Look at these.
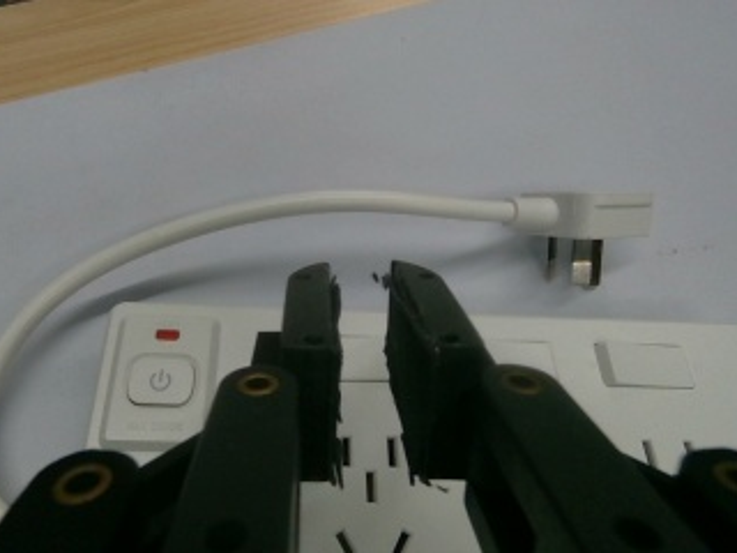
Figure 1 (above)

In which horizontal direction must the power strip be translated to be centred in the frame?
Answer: left
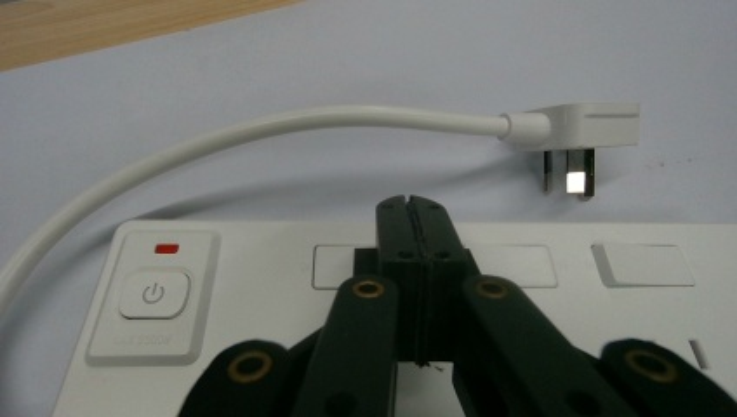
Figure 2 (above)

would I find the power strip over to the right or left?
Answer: left
